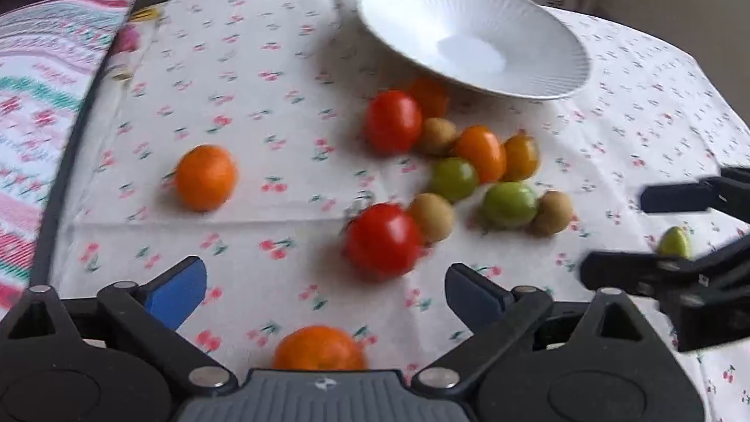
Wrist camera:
1. How much jaw opening does the red tomato at (380, 241) require? Reply in plain English.
About 3.9 centimeters.
2. Does the orange at (320, 349) or the red tomato at (380, 241) sit farther from the camera? Reply in plain English.
The more distant is the red tomato.
3. Kindly provide the distance between the orange at (320, 349) and the red tomato at (380, 241). Reply in plain English.
Somewhere around 6.3 centimeters.
